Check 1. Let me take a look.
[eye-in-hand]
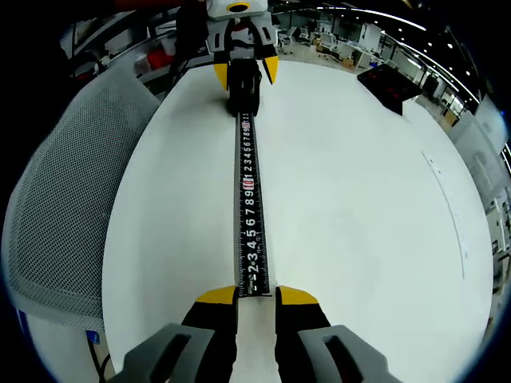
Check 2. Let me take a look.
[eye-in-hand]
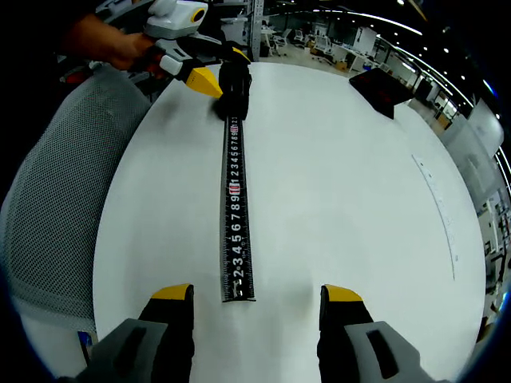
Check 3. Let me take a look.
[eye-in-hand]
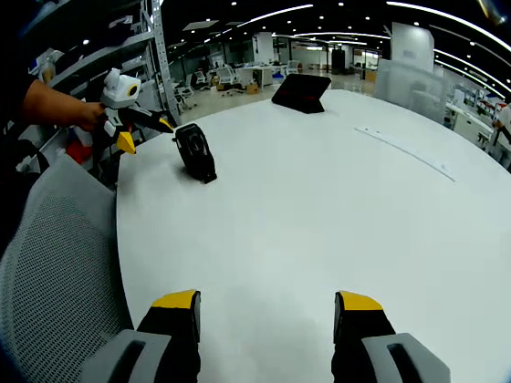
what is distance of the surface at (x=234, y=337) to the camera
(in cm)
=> 13.1
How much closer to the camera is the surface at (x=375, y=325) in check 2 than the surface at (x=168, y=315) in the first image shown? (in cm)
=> 7.0
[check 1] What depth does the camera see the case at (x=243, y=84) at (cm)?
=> 20.2
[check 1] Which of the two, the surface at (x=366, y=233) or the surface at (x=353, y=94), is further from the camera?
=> surface at (x=353, y=94)
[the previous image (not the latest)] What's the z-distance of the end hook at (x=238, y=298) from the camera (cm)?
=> 11.5
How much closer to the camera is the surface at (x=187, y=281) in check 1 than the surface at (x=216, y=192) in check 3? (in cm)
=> 16.3
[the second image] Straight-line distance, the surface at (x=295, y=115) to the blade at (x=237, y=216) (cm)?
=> 20.2
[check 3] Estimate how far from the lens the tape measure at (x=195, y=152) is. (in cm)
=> 31.0
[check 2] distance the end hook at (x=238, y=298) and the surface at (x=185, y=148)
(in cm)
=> 19.0
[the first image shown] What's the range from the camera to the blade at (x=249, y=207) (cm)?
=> 15.8
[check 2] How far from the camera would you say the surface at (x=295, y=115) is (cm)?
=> 24.7
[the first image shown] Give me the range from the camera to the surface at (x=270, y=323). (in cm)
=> 11.4
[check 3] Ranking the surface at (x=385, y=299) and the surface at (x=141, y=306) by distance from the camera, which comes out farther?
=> surface at (x=141, y=306)
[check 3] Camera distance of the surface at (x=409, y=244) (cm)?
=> 16.8
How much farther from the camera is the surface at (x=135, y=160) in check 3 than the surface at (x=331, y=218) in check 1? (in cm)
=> 30.8
